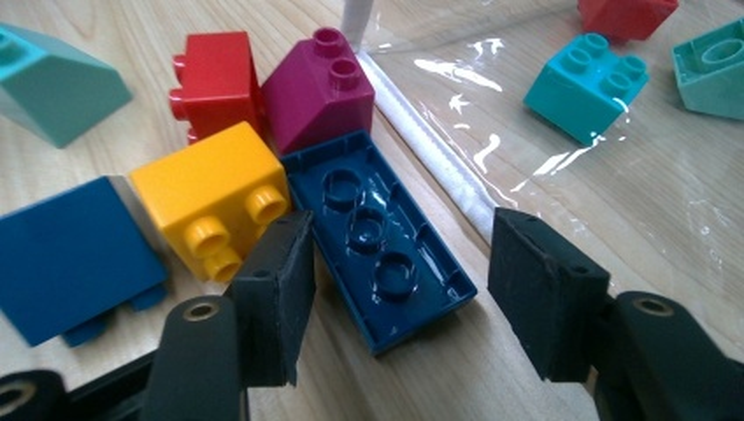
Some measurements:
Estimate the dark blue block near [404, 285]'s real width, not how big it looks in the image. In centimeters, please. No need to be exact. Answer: approx. 3 centimeters
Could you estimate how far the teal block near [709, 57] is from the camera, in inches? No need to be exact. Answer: approx. 6 inches
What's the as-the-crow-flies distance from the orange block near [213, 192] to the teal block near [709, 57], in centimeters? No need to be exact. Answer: approx. 20 centimeters
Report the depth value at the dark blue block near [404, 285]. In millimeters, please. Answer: approx. 103 millimeters
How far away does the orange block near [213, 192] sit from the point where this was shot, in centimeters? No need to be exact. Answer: approx. 9 centimeters
